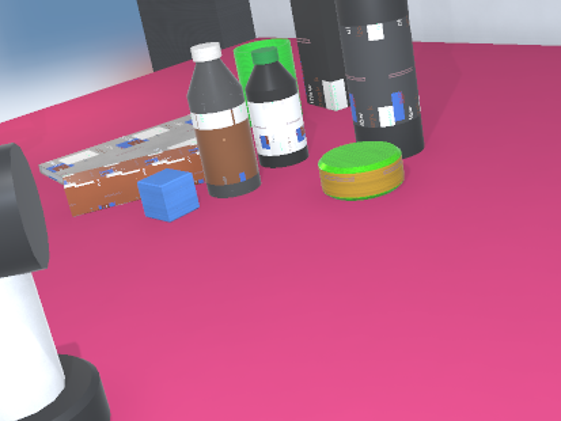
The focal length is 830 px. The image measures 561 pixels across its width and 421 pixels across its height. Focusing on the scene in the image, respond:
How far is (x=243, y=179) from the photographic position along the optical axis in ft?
2.872

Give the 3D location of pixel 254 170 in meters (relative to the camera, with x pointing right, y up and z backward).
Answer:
(-0.027, 0.043, -0.884)

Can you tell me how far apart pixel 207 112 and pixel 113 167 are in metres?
0.151

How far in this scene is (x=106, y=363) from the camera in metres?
0.607

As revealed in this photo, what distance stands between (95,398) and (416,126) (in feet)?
1.660

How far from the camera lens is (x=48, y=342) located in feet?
1.657

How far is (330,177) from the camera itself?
80.9 centimetres

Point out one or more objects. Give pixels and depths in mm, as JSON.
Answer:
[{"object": "bottle", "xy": [222, 125], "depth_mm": 849}]

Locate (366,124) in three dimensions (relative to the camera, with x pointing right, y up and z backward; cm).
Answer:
(9.3, 9.4, -89.0)

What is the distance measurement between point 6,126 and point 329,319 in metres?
0.931

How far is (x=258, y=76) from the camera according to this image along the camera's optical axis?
913mm

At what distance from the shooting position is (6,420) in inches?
19.46

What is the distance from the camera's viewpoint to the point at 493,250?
658mm

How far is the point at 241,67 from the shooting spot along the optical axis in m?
1.084
